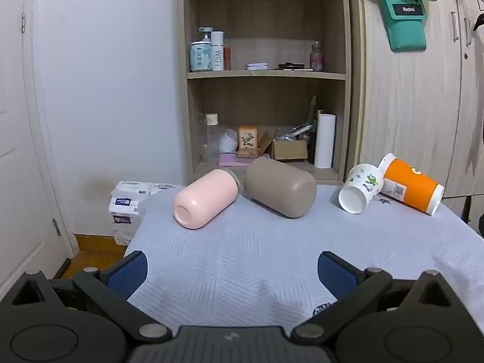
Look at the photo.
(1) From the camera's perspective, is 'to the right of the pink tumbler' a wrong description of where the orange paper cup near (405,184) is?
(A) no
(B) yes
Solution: A
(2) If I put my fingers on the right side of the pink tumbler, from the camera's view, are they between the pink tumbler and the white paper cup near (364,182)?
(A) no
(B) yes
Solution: B
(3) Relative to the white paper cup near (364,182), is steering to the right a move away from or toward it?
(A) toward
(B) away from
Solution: A
